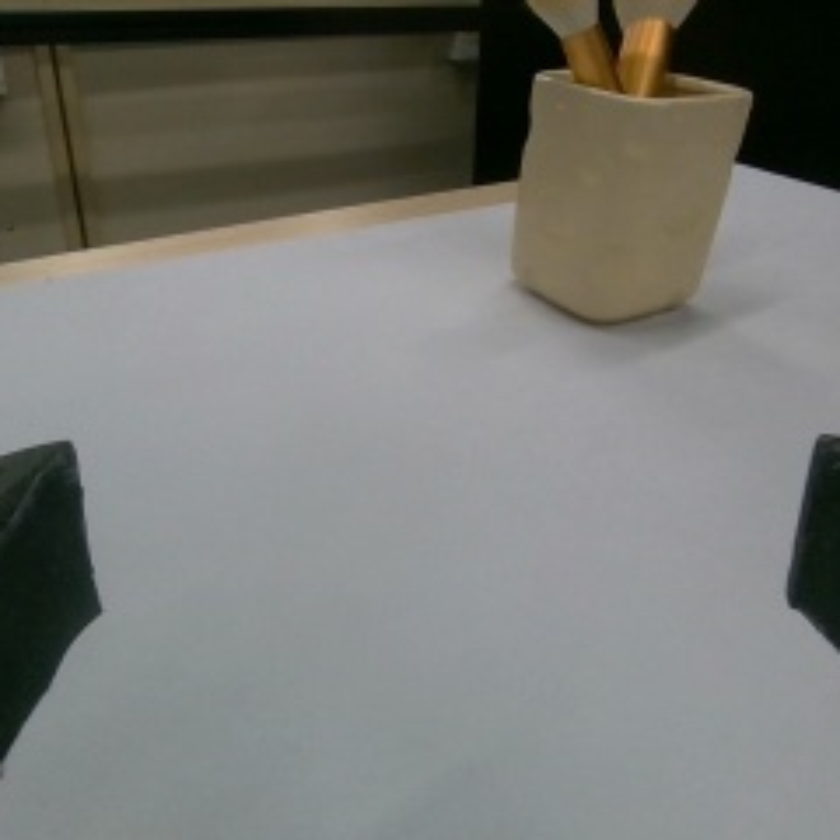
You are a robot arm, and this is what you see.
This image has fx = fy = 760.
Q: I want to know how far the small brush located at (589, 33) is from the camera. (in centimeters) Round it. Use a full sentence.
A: Relative to the camera, the small brush located at (589, 33) sits at a depth of 33 centimeters.
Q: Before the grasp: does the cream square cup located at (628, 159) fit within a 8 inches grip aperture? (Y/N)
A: Y
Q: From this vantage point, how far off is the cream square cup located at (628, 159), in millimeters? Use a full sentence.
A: The camera sees the cream square cup located at (628, 159) at a depth of 335 millimeters.
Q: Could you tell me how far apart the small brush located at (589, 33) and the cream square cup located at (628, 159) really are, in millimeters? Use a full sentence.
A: The 3D distance between the small brush located at (589, 33) and the cream square cup located at (628, 159) comes to 58 millimeters.
